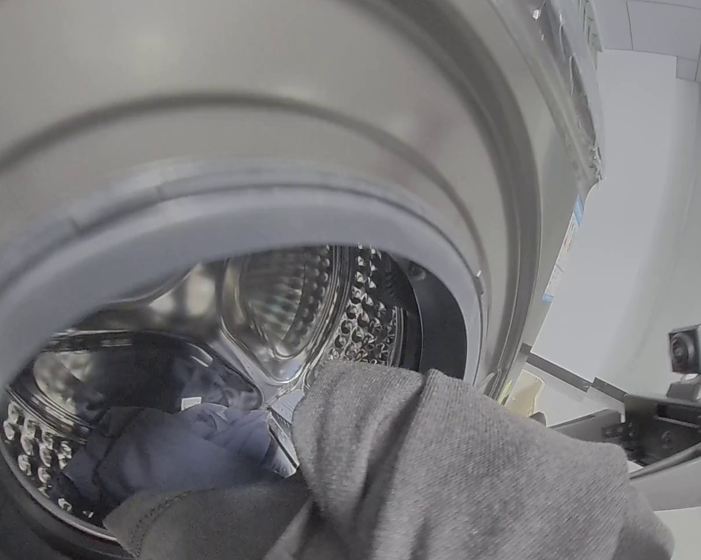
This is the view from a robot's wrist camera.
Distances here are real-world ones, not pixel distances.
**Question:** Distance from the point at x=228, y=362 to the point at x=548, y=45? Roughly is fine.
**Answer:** 486 millimeters.

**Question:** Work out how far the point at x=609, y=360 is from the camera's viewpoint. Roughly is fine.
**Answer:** 1796 millimeters.

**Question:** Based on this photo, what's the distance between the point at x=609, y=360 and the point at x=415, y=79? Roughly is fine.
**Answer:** 2722 millimeters.

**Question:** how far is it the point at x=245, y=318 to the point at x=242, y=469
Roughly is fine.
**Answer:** 200 millimeters.

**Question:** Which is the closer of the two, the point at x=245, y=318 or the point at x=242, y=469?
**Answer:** The point at x=242, y=469.

